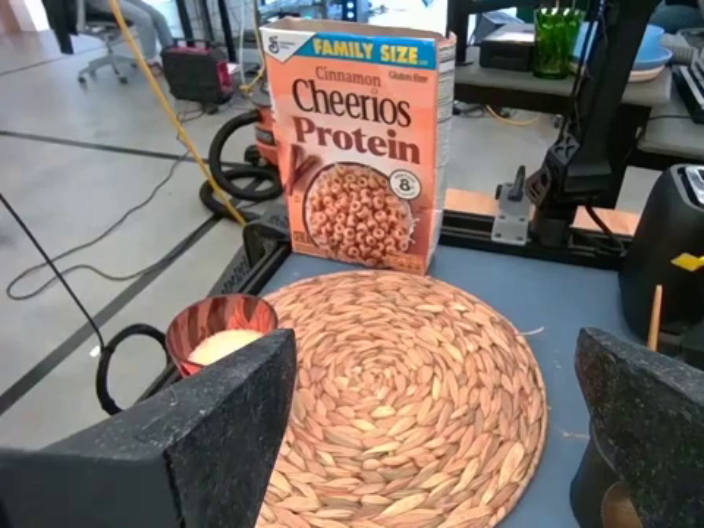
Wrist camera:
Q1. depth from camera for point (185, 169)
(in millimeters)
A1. 2830 mm

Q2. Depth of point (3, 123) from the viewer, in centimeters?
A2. 348.4 cm

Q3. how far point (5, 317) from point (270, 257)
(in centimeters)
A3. 172.4 cm

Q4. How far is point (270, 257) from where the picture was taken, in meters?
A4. 0.675 m

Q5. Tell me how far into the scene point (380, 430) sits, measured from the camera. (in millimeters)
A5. 441 mm

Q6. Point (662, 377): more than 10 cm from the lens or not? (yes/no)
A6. no

